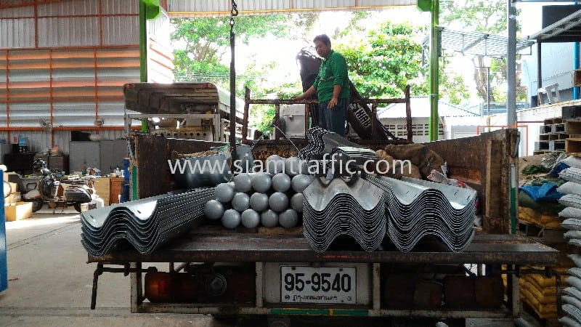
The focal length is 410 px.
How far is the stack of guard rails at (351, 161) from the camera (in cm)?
268.5
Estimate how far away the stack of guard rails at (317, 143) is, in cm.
371.5
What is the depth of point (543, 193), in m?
3.539
